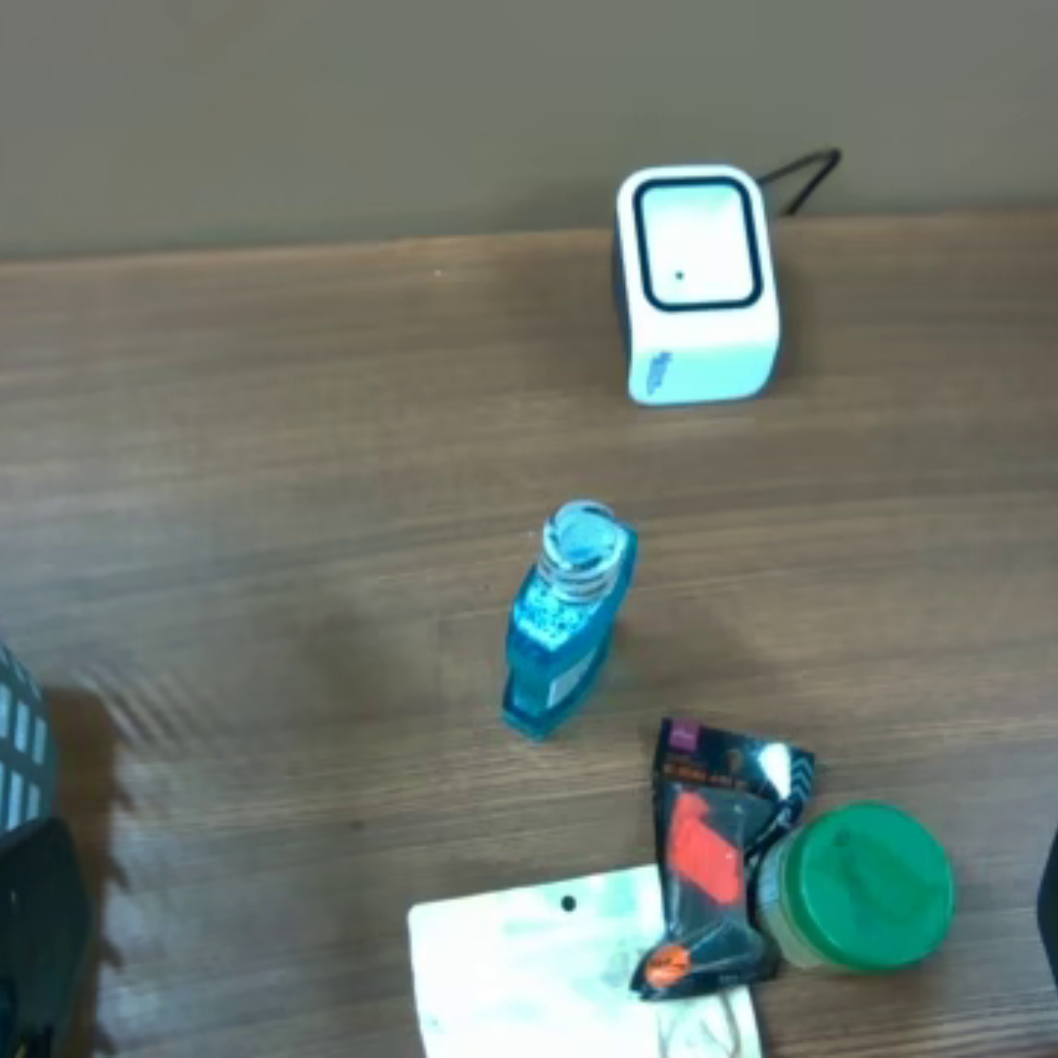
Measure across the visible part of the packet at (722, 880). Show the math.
Actual size ≈ 12.1 cm
Edges: (712, 992), (737, 735)
Size in pixels = √((737 − 712)² + (992 − 735)²) = 258 px
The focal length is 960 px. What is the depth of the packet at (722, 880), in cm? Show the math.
Depth = focal length × actual size / size in pixels = 960 × 12.1 / 258 = 45.0 cm
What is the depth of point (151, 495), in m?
0.554
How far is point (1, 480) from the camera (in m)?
0.552
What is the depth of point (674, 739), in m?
0.492
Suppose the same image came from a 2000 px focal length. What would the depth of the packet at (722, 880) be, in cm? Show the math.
Depth = focal length × actual size / size in pixels = 2000 × 12.1 / 258 = 93.8 cm
